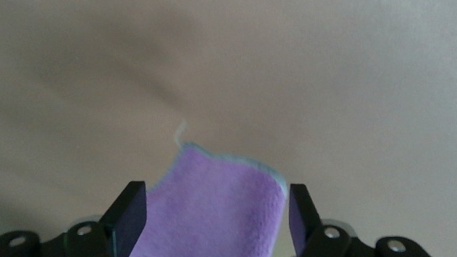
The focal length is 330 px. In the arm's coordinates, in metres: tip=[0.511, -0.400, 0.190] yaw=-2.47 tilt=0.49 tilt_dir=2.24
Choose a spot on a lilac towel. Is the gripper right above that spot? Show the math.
Lilac towel: pixel (215, 207)
Spot straight below the gripper: (226, 42)
Gap right in the picture ≈ -0.002 m
Gap up in the picture ≈ -0.017 m
Picture right, in the arm's axes = (cos(yaw), sin(yaw)) = (cos(-2.47), sin(-2.47)) = (-0.783, -0.622)
Picture up, in the arm's axes = (-sin(yaw), cos(yaw)) = (0.622, -0.783)
Move = gap right * picture right + gap up * picture up = -0.002 * (-0.783, -0.622) + (-0.017) * (0.622, -0.783) = (-0.009, 0.015) m
Target = tip + move = (0.511, -0.400) + (-0.009, 0.015) = (0.502, -0.385) m
Length of the move = sqrt((-0.009)^2 + 0.015^2) = 0.017 m
Lined up (within 0.02 m)? 0.017 < 0.02, so yes
